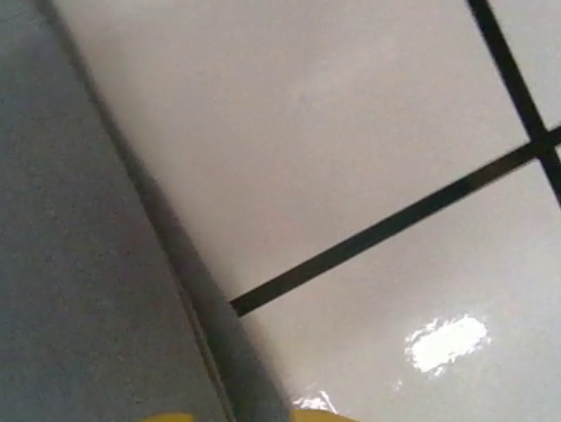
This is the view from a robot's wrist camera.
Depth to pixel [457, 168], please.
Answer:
125 millimeters
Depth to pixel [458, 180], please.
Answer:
126 millimeters
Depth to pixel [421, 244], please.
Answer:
127 millimeters
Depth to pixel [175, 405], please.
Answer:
125 millimeters
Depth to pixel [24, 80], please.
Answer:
113 millimeters
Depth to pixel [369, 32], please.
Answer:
120 millimeters
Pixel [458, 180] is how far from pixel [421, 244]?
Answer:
15 millimeters
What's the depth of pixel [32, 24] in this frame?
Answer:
112 millimeters
